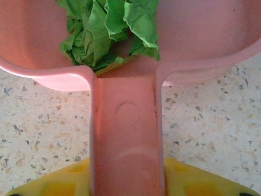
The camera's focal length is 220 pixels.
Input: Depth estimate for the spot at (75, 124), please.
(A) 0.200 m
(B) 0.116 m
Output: B
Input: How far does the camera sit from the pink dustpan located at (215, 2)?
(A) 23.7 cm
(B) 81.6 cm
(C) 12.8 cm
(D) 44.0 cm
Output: C
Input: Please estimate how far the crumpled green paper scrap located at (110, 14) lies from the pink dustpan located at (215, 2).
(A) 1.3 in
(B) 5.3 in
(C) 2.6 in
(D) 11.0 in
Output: C
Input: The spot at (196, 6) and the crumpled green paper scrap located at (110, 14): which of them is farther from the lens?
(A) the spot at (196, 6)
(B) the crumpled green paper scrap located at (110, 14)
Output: A
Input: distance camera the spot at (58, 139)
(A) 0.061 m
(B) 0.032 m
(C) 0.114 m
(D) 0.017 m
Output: C
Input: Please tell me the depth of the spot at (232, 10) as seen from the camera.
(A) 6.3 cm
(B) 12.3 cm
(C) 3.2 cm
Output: B
